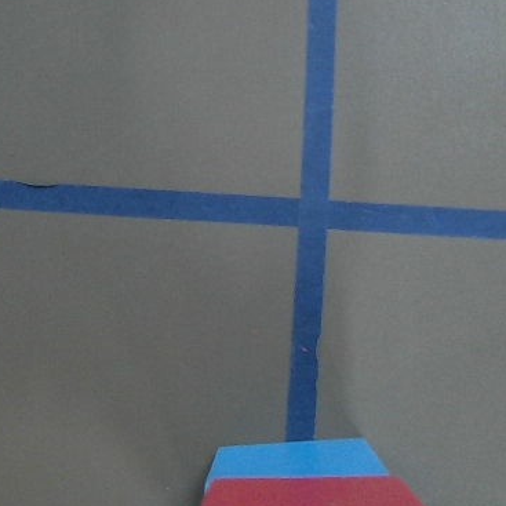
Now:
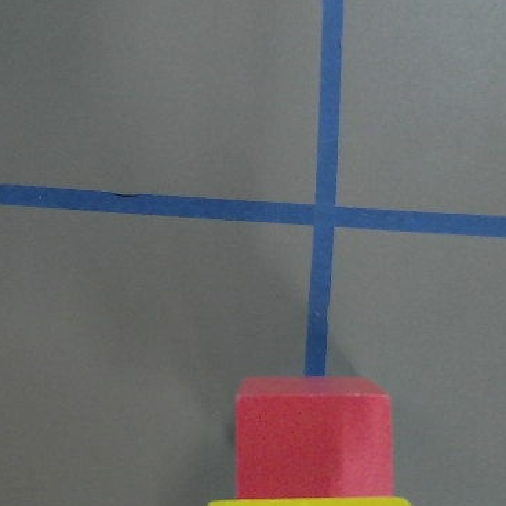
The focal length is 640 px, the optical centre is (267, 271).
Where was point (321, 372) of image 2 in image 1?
[309, 432]
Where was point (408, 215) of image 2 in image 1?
[429, 213]
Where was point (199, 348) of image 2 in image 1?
[140, 397]
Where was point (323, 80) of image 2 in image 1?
[310, 27]
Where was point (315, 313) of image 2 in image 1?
[300, 348]
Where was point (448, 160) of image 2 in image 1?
[483, 137]
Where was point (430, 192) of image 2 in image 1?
[459, 180]
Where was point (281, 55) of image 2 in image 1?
out of view
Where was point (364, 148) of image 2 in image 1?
[368, 120]
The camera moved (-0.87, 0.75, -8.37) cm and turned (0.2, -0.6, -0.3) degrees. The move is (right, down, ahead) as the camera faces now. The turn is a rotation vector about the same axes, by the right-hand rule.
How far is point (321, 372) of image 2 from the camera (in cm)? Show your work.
Same point in image 1: (309, 432)
Lens distortion: small
With the camera's turn undone = (309, 432) rotated by (-0.2, 0.6, 0.3) degrees = (315, 435)
Parallax in y = 435 − 372 = 63 px
Pixels from centre = 435 − 271 = 164 px
Depth = (focal length × move down − pixels from centre × move ahead) / parallax = (640 × 0.75 − 164 × (-8.37)) / 63 = (480 − (-1372.68)) / 63 = 1852.68 / 63 = 29.4 cm
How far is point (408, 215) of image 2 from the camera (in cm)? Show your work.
Same point in image 1: (429, 213)
Lens distortion: small
With the camera's turn undone = (429, 213) rotated by (-0.2, 0.6, 0.3) degrees = (436, 216)
Parallax in x = 436 − 408 = 28 px
Pixels from centre = 436 − 267 = 169 px
Depth = (focal length × move right − pixels from centre × move ahead) / parallax = (640 × (-0.87) − 169 × (-8.37)) / 28 = (-556.8 − (-1414.53)) / 28 = 857.73 / 28 = 30.6 cm
